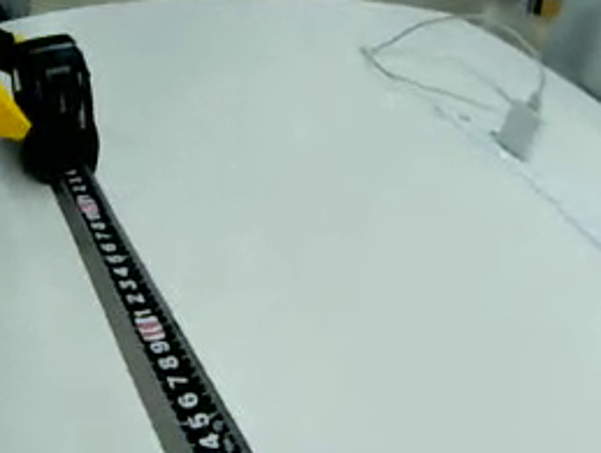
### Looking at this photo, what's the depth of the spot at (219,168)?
Approximately 32.2 centimeters.

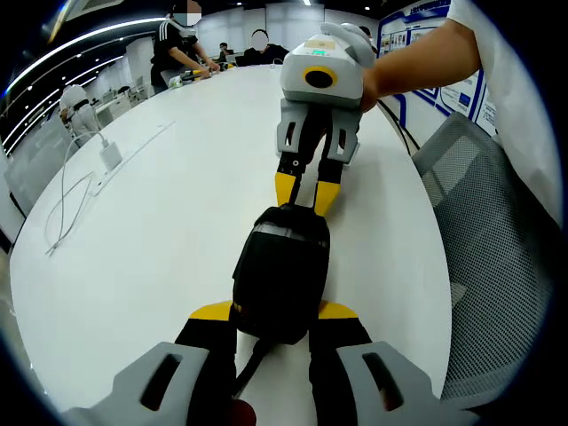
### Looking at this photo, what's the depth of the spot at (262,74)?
Approximately 83.0 centimeters.

